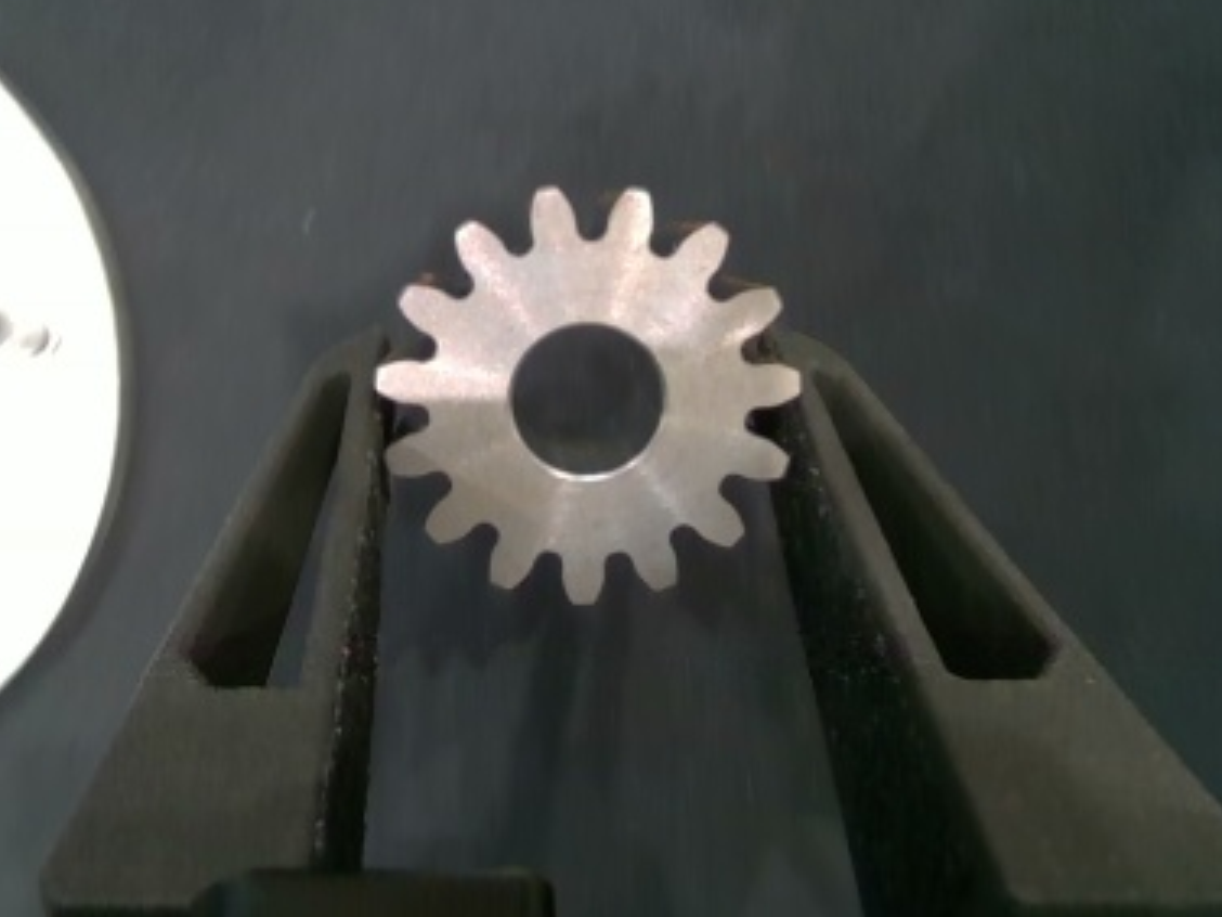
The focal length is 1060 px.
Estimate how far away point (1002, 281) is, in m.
0.17
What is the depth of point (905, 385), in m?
0.17
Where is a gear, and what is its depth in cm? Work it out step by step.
Position in the image: (576, 281)
Opposite edges: (388, 396), (791, 396)
Apparent span = 791 - 388 = 403 px
Actual span: about 4.0 cm
Depth = focal length * actual span / apparent span = 1060 * 4.0 / 403 = 10.5 cm
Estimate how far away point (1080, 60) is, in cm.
16.8
